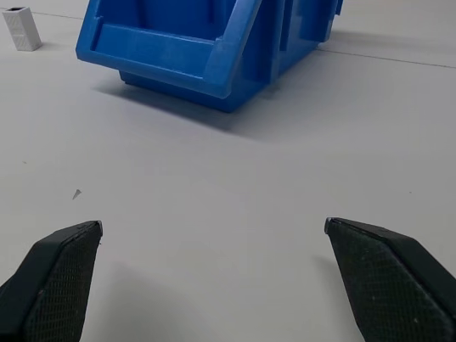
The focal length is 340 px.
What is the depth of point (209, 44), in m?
0.175
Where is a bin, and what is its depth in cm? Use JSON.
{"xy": [208, 51], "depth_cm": 17.5}
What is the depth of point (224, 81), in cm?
17.0
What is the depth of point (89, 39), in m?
0.213
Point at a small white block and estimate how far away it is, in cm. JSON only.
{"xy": [19, 21], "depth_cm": 30.1}
